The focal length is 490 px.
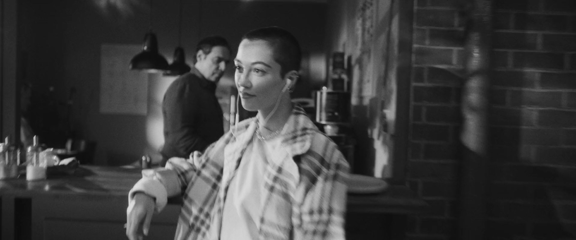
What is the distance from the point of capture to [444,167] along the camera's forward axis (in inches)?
83.7

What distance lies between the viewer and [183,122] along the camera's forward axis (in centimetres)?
270

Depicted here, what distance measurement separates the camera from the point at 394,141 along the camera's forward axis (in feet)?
7.10

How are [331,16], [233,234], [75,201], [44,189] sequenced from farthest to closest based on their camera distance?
[331,16], [75,201], [44,189], [233,234]

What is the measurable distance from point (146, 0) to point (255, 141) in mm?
6054

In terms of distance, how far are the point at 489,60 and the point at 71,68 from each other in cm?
620

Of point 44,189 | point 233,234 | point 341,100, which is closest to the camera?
point 233,234

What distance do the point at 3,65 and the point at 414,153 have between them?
3177mm

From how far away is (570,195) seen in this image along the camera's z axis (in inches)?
82.0

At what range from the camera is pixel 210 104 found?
282cm

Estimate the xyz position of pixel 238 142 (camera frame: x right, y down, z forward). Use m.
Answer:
(-0.14, 0.06, 1.34)

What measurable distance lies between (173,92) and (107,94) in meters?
4.49

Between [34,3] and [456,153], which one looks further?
[34,3]

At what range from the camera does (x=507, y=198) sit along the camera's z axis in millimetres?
2113

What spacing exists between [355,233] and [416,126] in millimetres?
605

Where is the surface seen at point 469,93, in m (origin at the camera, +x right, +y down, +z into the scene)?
(0.73, -0.11, 1.97)

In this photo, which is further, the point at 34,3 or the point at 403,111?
the point at 34,3

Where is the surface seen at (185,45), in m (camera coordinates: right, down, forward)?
(-1.42, -1.03, 6.79)

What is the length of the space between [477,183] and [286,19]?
5.16 meters

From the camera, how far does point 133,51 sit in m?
6.82

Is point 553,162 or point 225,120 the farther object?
point 225,120

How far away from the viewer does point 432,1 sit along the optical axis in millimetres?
2082

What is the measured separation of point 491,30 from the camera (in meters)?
1.89
